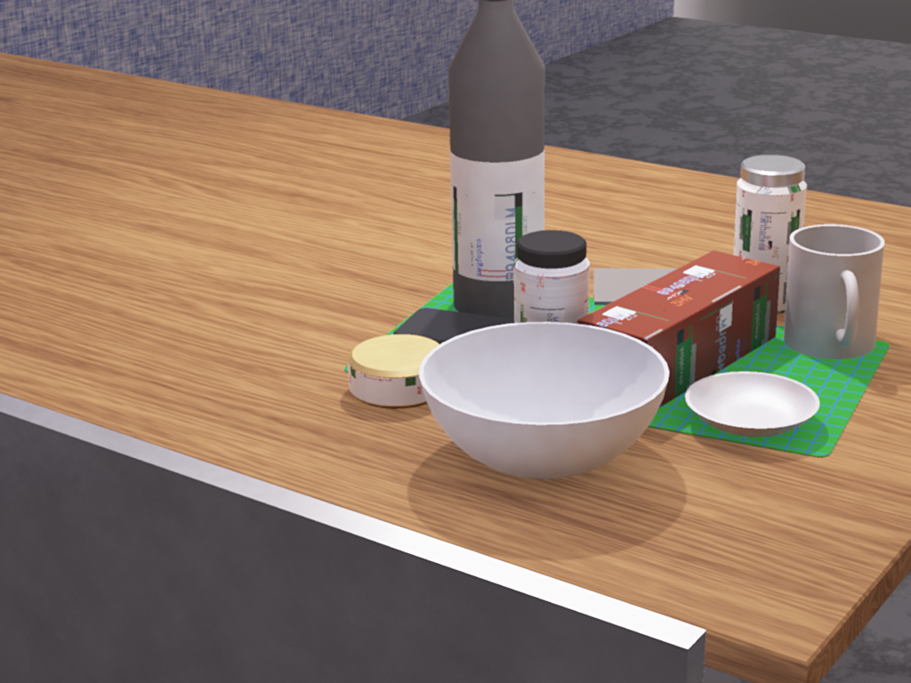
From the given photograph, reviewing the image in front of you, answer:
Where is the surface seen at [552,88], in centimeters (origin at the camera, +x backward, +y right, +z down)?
(-533.4, 32.0, -83.3)

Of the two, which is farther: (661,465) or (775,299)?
(775,299)

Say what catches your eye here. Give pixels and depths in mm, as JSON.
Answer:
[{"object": "box", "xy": [698, 316], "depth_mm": 1361}]

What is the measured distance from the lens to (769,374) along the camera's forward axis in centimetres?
135.4

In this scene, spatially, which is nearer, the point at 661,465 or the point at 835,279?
the point at 661,465

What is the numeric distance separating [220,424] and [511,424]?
0.956 feet

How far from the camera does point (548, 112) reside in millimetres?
5061

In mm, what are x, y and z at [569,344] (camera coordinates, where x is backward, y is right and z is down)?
(-1334, 94, 3)

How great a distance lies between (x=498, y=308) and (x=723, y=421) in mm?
291

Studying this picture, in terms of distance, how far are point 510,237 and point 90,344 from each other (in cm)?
40.1

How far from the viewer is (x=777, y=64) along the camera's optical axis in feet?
18.294

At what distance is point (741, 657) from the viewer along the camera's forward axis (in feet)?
3.403

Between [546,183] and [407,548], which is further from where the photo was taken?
[546,183]

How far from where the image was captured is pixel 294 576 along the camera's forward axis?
3.172 feet

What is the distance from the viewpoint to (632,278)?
1.614 meters

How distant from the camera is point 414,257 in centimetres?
169.7

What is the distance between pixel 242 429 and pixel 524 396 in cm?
23.3

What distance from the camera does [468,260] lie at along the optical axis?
151.8cm
